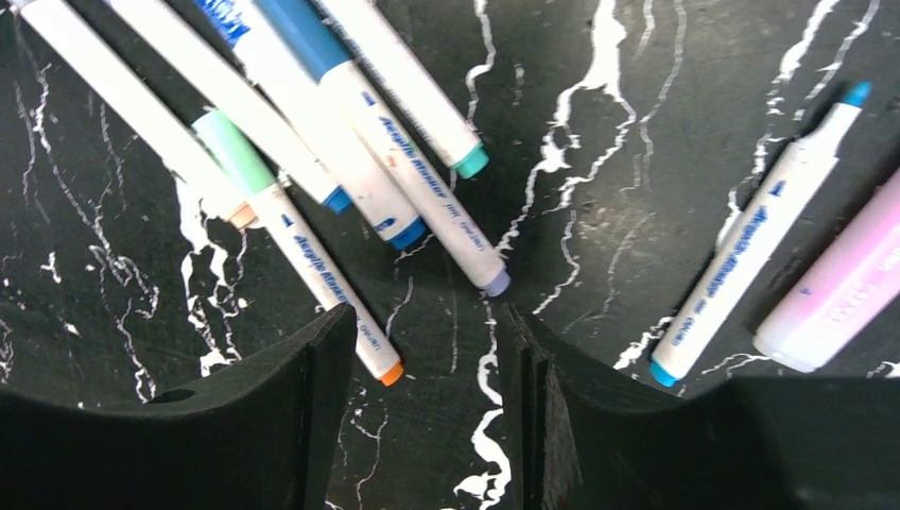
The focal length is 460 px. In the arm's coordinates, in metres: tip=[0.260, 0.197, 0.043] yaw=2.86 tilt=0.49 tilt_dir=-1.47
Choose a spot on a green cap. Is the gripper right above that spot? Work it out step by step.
Green cap: at (248, 172)
Spot straight below the gripper: (442, 272)
Error right in the picture ≈ -0.069 m
Error up in the picture ≈ 0.037 m
Picture right, in the arm's axes = (cos(yaw), sin(yaw)) = (cos(2.86), sin(2.86)) = (-0.961, 0.278)
Picture up, in the arm's axes = (-sin(yaw), cos(yaw)) = (-0.278, -0.961)
Move = error right × picture right + error up × picture up = -0.069 × (-0.961, 0.278) + 0.037 × (-0.278, -0.961) = (0.056, -0.055) m
Target = tip + move = (0.260, 0.197) + (0.056, -0.055) = (0.316, 0.142) m
Distance to move = √(0.056² + (-0.055)²) = 0.078 m
Lined up (within 0.02 m)? 0.078 ≥ 0.02, so no
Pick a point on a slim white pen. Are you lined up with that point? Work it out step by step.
Slim white pen: at (170, 36)
Spot straight below the gripper: (442, 272)
Error right in the picture ≈ -0.086 m
Error up in the picture ≈ 0.081 m
Picture right, in the arm's axes = (cos(yaw), sin(yaw)) = (cos(2.86), sin(2.86)) = (-0.961, 0.278)
Picture up, in the arm's axes = (-sin(yaw), cos(yaw)) = (-0.278, -0.961)
Move = error right × picture right + error up × picture up = -0.086 × (-0.961, 0.278) + 0.081 × (-0.278, -0.961) = (0.060, -0.102) m
Target = tip + move = (0.260, 0.197) + (0.060, -0.102) = (0.320, 0.095) m
Distance to move = √(0.060² + (-0.102)²) = 0.118 m
Lined up (within 0.02 m)? 0.118 ≥ 0.02, so no
